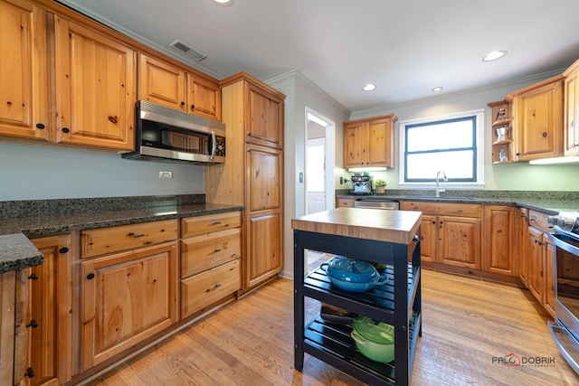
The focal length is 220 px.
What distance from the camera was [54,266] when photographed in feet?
3.92

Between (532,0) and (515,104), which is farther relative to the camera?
(515,104)

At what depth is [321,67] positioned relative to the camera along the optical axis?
104 inches

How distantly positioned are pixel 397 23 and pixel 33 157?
3000mm

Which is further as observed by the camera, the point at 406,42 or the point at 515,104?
the point at 515,104

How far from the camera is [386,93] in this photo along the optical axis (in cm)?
342

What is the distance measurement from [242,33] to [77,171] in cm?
179

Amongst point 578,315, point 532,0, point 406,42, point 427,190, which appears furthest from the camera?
point 427,190

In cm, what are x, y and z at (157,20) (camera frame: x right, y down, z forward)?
(-109, -143, 186)

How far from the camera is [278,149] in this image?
2.74 m

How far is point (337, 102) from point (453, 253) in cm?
280

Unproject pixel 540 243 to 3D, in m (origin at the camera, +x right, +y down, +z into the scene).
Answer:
(2.24, 0.45, 2.00)

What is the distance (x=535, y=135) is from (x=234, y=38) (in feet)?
11.2

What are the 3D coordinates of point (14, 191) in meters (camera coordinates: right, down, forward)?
(-1.84, -0.01, 1.50)

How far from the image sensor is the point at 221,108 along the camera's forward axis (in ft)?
8.16

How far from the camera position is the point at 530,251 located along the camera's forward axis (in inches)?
87.7

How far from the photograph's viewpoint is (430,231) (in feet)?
10.0

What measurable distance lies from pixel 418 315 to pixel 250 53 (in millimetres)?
2780

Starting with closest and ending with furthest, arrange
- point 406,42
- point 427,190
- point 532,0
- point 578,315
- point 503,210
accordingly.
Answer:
point 578,315, point 532,0, point 406,42, point 503,210, point 427,190

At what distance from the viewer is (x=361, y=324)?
1.33m

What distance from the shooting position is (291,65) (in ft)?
8.46

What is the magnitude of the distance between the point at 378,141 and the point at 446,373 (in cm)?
320

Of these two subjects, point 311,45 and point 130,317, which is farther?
point 311,45
